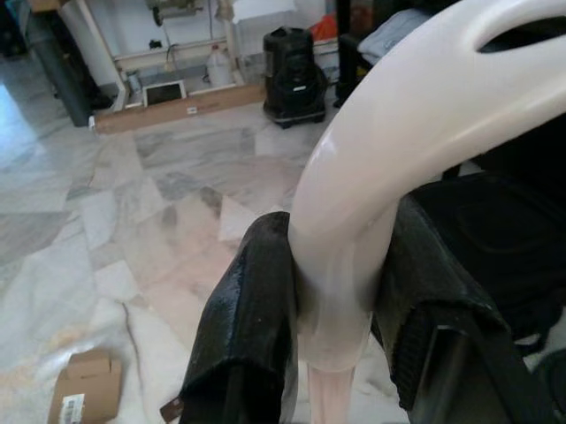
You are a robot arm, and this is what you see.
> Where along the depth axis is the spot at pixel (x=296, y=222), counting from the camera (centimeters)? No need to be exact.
approximately 7 centimeters
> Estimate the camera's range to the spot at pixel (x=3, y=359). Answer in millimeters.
approximately 927 millimeters
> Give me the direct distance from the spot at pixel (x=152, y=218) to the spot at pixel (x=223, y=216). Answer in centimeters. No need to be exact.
approximately 26 centimeters
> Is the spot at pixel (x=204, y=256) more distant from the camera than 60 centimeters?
yep
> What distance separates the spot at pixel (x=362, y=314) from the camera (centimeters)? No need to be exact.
approximately 8 centimeters
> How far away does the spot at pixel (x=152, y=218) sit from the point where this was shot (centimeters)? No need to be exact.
approximately 130 centimeters
